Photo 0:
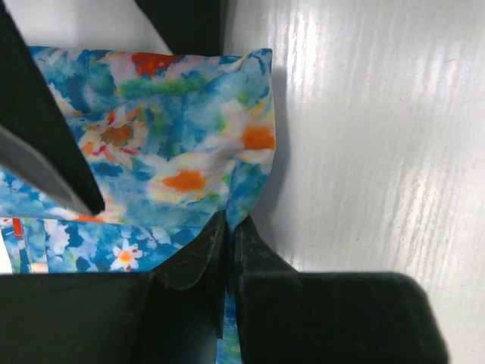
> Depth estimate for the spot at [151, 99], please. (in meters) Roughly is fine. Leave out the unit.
0.13
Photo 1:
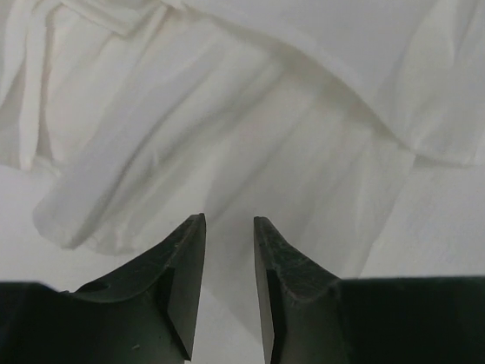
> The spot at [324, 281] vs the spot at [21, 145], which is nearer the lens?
spot at [324, 281]
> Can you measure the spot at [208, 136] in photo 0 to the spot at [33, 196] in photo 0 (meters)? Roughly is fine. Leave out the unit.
0.10
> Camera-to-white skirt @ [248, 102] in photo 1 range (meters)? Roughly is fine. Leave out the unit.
0.17
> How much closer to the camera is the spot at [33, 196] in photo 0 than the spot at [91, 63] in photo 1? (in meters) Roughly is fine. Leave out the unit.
0.03
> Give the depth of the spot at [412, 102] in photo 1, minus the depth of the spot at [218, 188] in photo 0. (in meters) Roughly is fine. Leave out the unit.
0.03
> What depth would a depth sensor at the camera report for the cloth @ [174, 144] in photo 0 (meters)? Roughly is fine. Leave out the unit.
0.13
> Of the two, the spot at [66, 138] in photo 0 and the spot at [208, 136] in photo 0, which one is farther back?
spot at [208, 136] in photo 0
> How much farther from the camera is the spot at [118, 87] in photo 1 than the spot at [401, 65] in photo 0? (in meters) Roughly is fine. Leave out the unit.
0.06
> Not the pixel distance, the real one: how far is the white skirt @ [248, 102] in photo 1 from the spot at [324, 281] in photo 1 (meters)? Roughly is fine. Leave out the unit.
0.12
